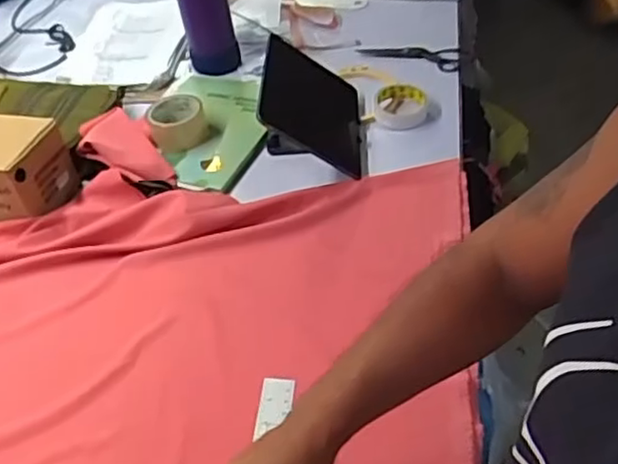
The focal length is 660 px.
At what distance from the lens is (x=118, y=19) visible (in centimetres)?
137.5

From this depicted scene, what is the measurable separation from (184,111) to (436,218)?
0.470 m

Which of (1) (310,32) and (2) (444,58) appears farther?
(1) (310,32)

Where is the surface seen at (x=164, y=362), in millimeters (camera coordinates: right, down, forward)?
(-163, 148, 746)

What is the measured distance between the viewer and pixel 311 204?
0.916 m

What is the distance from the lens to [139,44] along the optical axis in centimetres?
131.6

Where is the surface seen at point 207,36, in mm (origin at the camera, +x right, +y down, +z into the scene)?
(-185, -355, 1197)

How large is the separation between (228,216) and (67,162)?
27.5cm

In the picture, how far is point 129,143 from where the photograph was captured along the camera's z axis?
0.995 metres

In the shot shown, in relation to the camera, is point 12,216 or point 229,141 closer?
point 12,216

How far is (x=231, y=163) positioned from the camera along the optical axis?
3.306 ft

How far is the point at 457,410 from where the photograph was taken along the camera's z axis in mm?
682

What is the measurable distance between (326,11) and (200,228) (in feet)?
2.193

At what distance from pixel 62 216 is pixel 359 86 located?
20.51 inches

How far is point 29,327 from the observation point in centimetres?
82.4

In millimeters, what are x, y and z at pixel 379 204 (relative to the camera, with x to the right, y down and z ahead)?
(98, -37, 908)

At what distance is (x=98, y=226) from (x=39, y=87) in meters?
0.389

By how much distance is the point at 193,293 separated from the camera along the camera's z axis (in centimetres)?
81.7

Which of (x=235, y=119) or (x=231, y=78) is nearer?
(x=235, y=119)

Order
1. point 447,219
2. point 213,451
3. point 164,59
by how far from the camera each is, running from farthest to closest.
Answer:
point 164,59 → point 447,219 → point 213,451

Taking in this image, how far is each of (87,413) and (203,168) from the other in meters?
0.415

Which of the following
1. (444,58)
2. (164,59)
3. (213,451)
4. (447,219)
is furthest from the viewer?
(164,59)

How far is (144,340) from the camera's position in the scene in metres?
0.777
